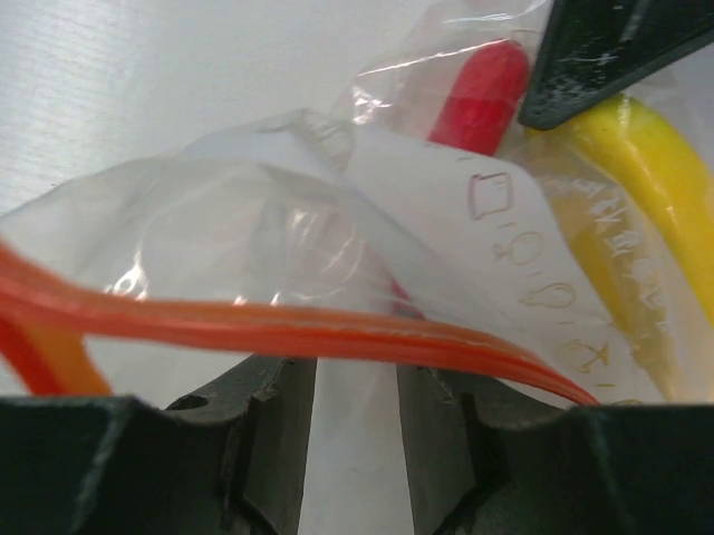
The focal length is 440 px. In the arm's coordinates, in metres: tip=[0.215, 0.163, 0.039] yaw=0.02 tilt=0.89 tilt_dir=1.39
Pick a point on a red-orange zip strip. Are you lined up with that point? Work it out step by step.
Red-orange zip strip: at (279, 322)
Spot straight below the gripper: (355, 316)
Offset right in the picture ≈ -0.028 m
Offset up in the picture ≈ 0.003 m
Picture right, in the arm's axes = (cos(yaw), sin(yaw)) = (cos(0.02), sin(0.02)) = (1.000, 0.020)
Picture up, in the arm's axes = (-sin(yaw), cos(yaw)) = (-0.020, 1.000)
Move = offset right * picture right + offset up * picture up = -0.028 * (1.000, 0.020) + 0.003 * (-0.020, 1.000) = (-0.028, 0.002) m
New position = tip + move = (0.215, 0.163) + (-0.028, 0.002) = (0.187, 0.165) m
Distance to move = sqrt((-0.028)^2 + 0.002^2) = 0.028 m
Lined up (within 0.02 m)? 0.028 >= 0.02, so no
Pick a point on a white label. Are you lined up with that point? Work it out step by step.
White label: at (501, 246)
Spot straight below the gripper: (355, 316)
Offset right in the picture ≈ 0.026 m
Offset up in the picture ≈ 0.022 m
Picture right, in the arm's axes = (cos(yaw), sin(yaw)) = (cos(0.02), sin(0.02)) = (1.000, 0.020)
Picture up, in the arm's axes = (-sin(yaw), cos(yaw)) = (-0.020, 1.000)
Move = offset right * picture right + offset up * picture up = 0.026 * (1.000, 0.020) + 0.022 * (-0.020, 1.000) = (0.026, 0.023) m
New position = tip + move = (0.215, 0.163) + (0.026, 0.023) = (0.241, 0.186) m
Distance to move = sqrt(0.026^2 + 0.023^2) = 0.035 m
Lined up (within 0.02 m)? 0.035 >= 0.02, so no
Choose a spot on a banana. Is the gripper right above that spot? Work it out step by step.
Banana: at (653, 191)
Spot straight below the gripper: (355, 316)
Offset right in the picture ≈ 0.105 m
Offset up in the picture ≈ 0.044 m
Picture right, in the arm's axes = (cos(yaw), sin(yaw)) = (cos(0.02), sin(0.02)) = (1.000, 0.020)
Picture up, in the arm's axes = (-sin(yaw), cos(yaw)) = (-0.020, 1.000)
Move = offset right * picture right + offset up * picture up = 0.105 * (1.000, 0.020) + 0.044 * (-0.020, 1.000) = (0.104, 0.046) m
New position = tip + move = (0.215, 0.163) + (0.104, 0.046) = (0.319, 0.209) m
Distance to move = sqrt(0.104^2 + 0.046^2) = 0.114 m
Lined up (within 0.02 m)? 0.114 >= 0.02, so no
